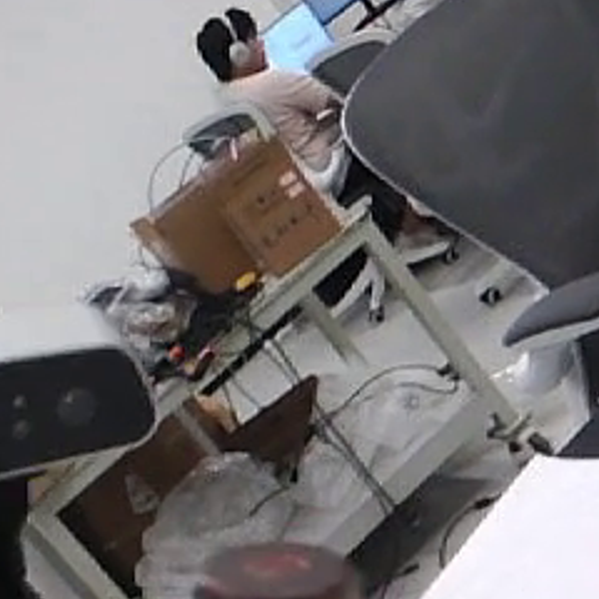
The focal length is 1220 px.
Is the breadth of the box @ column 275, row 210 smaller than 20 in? Yes.
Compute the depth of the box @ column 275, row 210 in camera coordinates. 247.8 cm.
